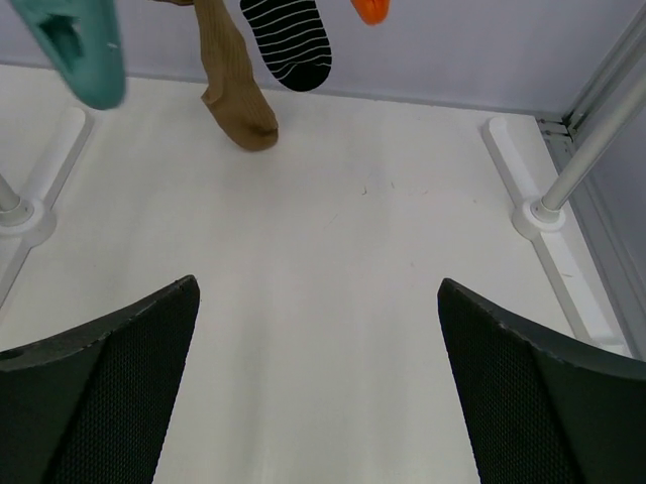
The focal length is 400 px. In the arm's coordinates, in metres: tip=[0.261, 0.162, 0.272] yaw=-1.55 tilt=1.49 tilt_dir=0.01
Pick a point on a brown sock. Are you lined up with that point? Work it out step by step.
Brown sock: pixel (232, 101)
Where the gripper would land if lowered straight down: (305, 424)
Offset right in the picture ≈ -0.098 m
Offset up in the picture ≈ 0.333 m
Picture right, in the arm's axes = (cos(yaw), sin(yaw)) = (cos(-1.55), sin(-1.55)) = (0.021, -1.000)
Picture up, in the arm's axes = (-sin(yaw), cos(yaw)) = (1.000, 0.021)
Move = offset right · picture right + offset up · picture up = -0.098 · (0.021, -1.000) + 0.333 · (1.000, 0.021) = (0.331, 0.105) m
Target = tip + move = (0.261, 0.162) + (0.331, 0.105) = (0.592, 0.267) m
Distance to move = √(0.331² + 0.105²) = 0.347 m
Lined up (within 0.02 m)? 0.347 ≥ 0.02, so no
